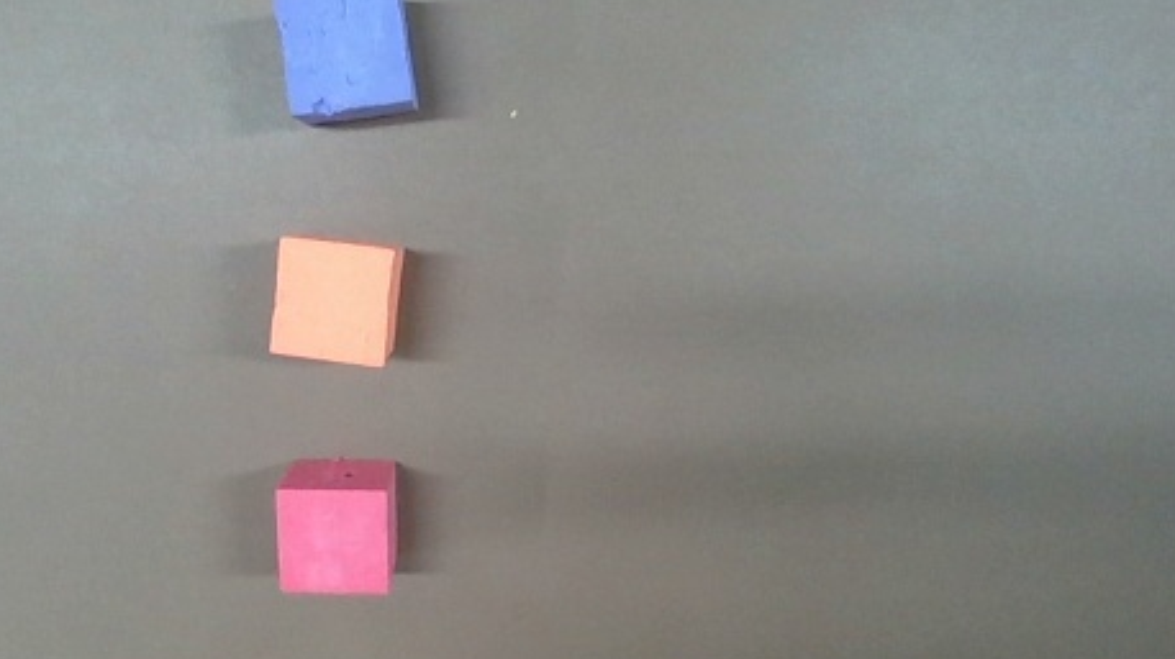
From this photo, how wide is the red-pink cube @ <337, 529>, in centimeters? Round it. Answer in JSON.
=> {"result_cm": 7}
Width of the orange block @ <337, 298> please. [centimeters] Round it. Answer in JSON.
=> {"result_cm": 6}
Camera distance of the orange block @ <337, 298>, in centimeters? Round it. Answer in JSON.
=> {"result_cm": 50}
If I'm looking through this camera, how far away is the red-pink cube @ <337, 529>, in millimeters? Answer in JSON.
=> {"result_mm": 535}
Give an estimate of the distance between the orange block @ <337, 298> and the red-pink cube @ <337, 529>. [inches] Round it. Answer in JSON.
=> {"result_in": 5}
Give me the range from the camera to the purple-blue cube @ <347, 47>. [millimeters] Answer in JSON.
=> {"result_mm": 482}
